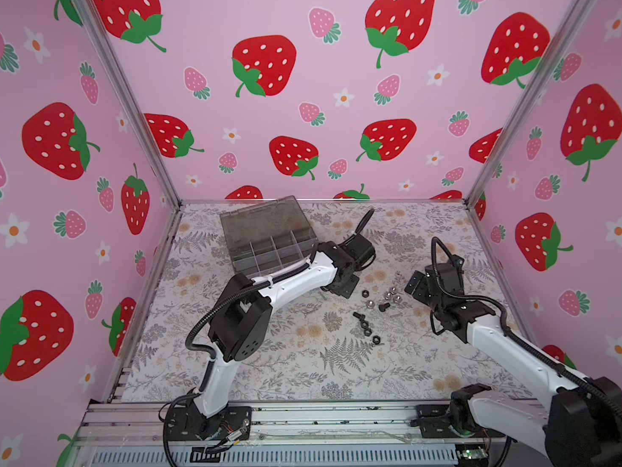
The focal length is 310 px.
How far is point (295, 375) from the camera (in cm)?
83.1
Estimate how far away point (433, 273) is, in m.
0.681
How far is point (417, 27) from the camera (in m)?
0.808
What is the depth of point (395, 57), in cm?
85.8
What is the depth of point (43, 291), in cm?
64.7
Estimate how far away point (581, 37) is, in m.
0.784
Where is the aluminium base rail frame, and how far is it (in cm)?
(126, 434), 74.1 cm
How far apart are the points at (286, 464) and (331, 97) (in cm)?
98.0
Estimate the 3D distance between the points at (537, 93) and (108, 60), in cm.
120.2
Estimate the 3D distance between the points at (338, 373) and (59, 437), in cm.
65.6
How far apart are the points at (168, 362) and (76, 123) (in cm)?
65.3
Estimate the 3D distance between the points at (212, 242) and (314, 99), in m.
0.597
